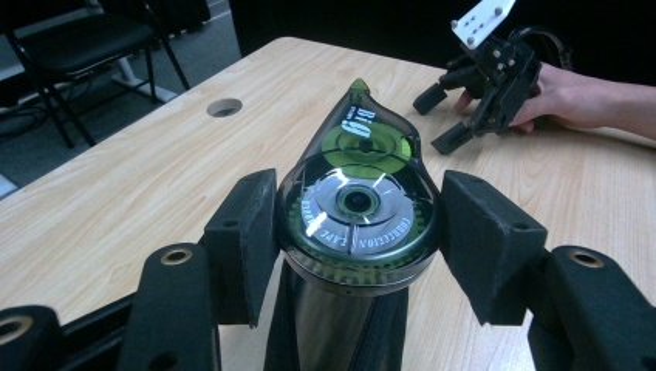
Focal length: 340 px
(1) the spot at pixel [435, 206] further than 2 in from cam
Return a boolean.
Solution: true
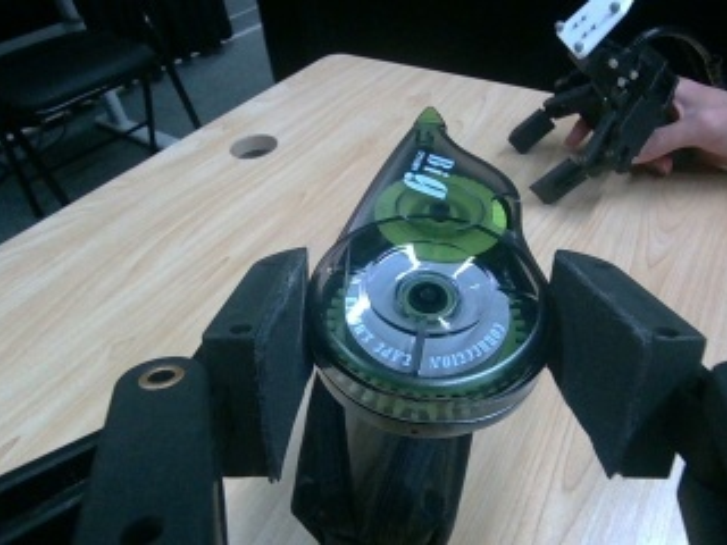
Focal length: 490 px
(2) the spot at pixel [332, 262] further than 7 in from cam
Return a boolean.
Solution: false
